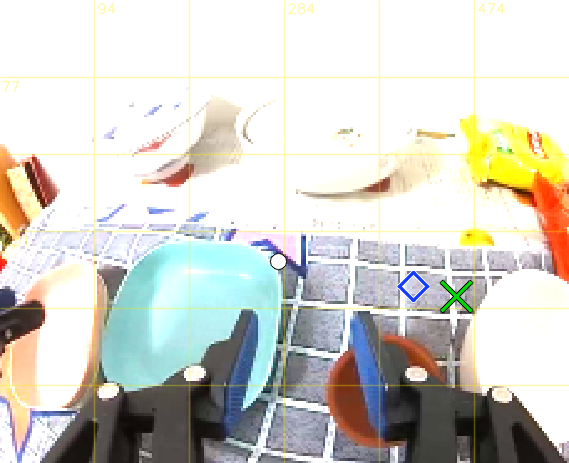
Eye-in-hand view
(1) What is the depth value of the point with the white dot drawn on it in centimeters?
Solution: 24.9
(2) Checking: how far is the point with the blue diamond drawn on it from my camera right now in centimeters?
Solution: 21.4
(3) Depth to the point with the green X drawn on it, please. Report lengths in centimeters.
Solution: 20.2
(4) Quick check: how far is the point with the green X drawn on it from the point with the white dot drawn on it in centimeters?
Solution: 15.2
